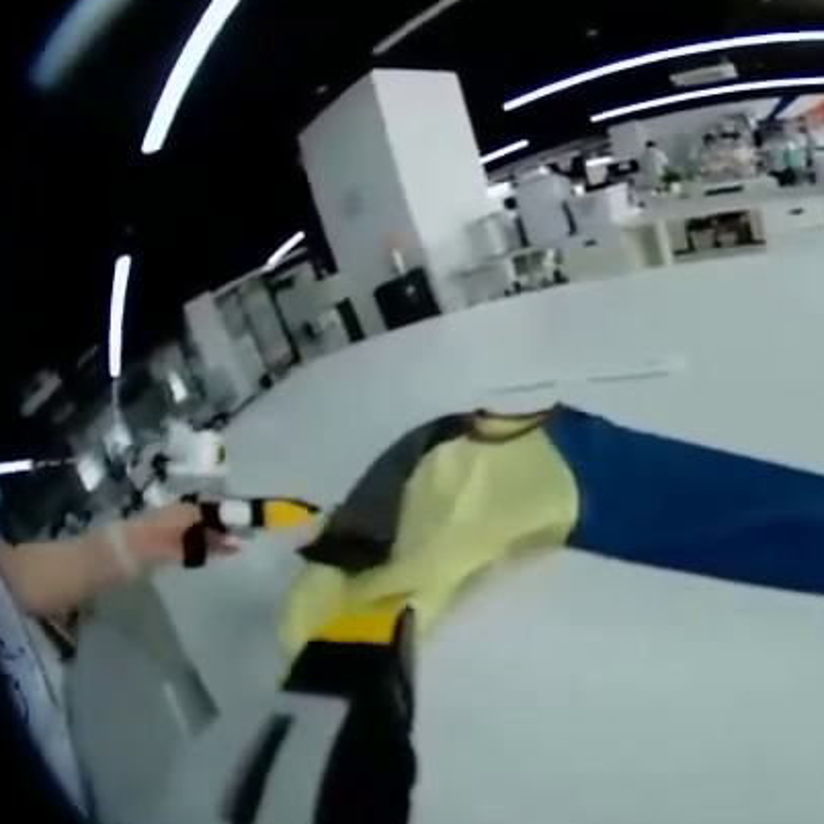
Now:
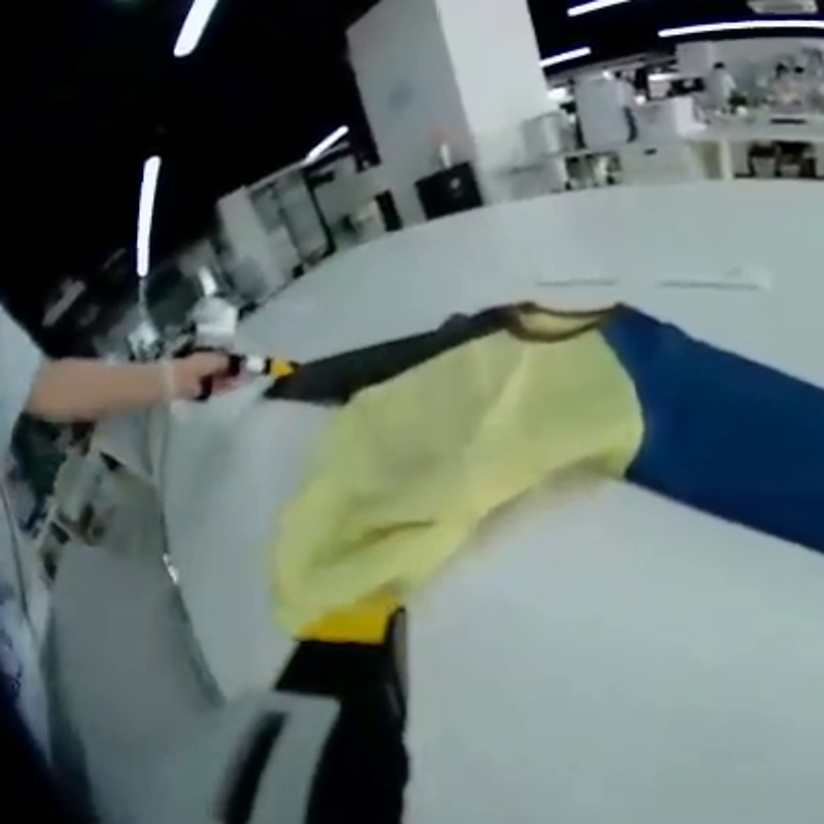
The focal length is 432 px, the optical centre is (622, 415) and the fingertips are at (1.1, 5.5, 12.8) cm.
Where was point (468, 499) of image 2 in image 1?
[444, 570]
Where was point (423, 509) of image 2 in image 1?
[407, 583]
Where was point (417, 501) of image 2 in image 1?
[402, 576]
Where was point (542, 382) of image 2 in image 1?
[496, 475]
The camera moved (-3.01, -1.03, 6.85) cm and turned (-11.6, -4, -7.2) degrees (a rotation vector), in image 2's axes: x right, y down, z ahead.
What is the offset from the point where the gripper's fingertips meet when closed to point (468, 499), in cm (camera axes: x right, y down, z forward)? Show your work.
Match in image 1: (444, 570)
Lens distortion: too large to triangulate
Depth by eye ≈ 24.4 cm
Right of the camera ≈ -9.3 cm
Down from the camera ≈ 5.0 cm
Offset = (right, down, depth) - fingertips = (-9.3, 5.0, 24.4) - (1.1, 5.5, 12.8) = (-10.4, -0.5, 11.6) cm
Between the fingers? no
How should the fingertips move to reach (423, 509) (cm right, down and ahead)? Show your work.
Match in image 1: (407, 583)
Lens distortion: too large to triangulate
Depth by eye ≈ 24.3 cm
Right of the camera ≈ -12.4 cm
Down from the camera ≈ 5.8 cm
Offset = (right, down, depth) - fingertips = (-12.4, 5.8, 24.3) - (1.1, 5.5, 12.8) = (-13.5, 0.3, 11.5) cm
Between the fingers? no
